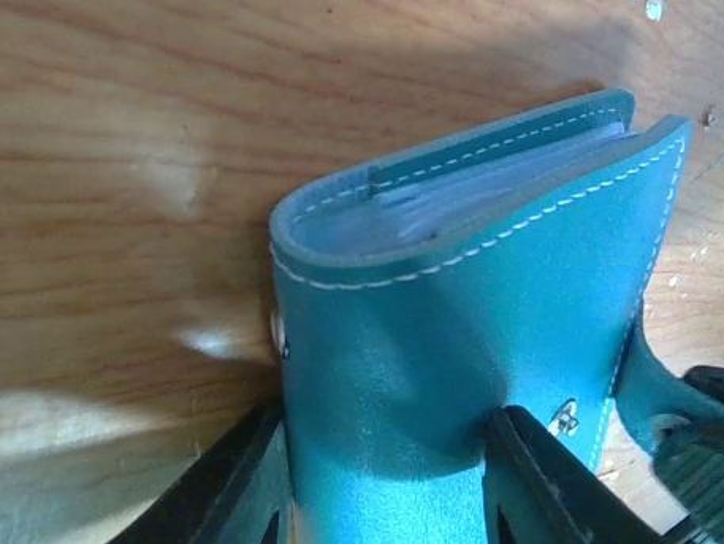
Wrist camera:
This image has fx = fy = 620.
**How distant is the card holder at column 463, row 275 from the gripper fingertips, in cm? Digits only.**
3.7

